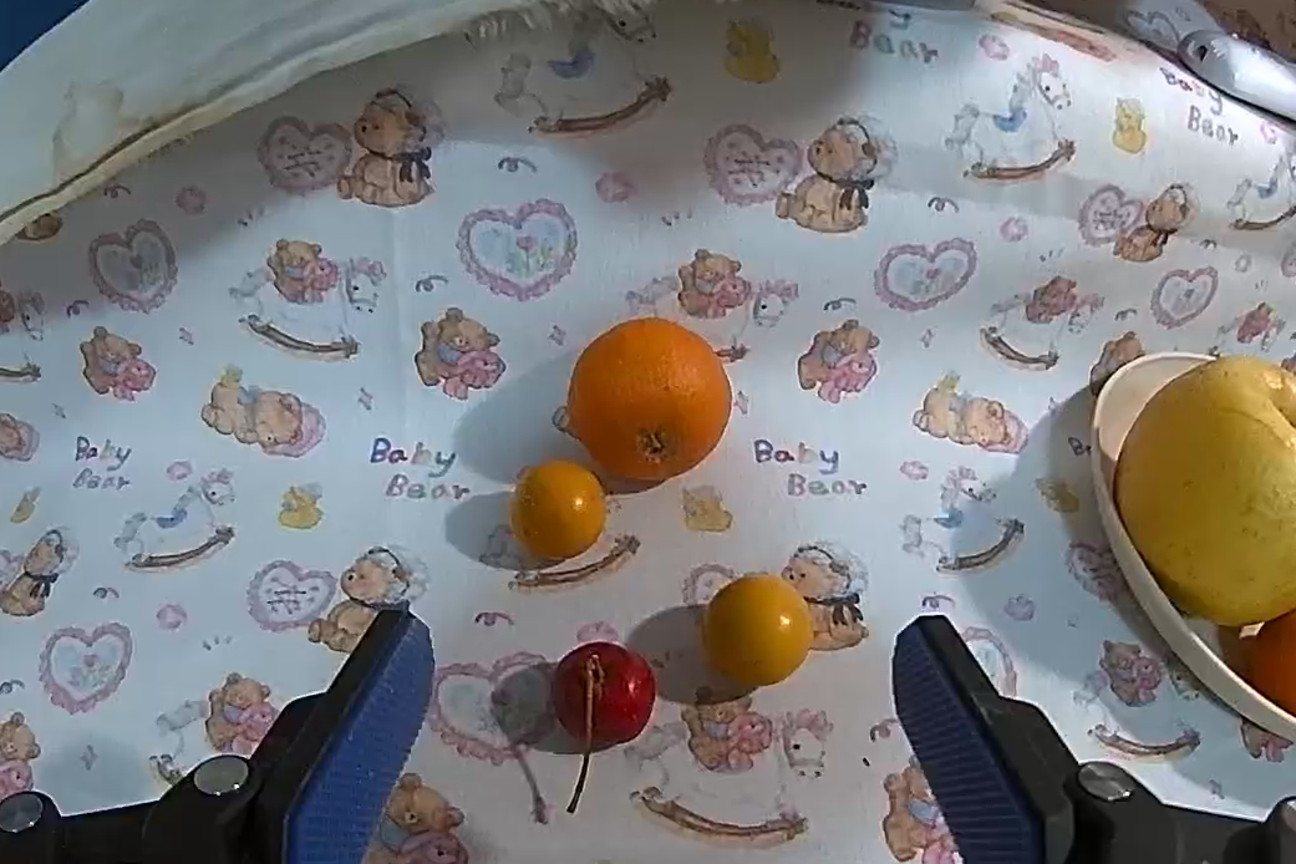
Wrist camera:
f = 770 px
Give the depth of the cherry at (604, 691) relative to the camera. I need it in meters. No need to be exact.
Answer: about 0.18 meters
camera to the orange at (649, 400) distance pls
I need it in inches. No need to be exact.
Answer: about 9 inches
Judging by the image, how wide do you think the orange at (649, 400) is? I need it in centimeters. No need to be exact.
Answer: about 5 centimeters
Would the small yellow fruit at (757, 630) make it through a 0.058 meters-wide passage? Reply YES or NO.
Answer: YES
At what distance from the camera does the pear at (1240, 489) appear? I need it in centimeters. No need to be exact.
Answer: about 17 centimeters
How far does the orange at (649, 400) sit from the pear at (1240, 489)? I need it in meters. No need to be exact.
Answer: about 0.18 meters
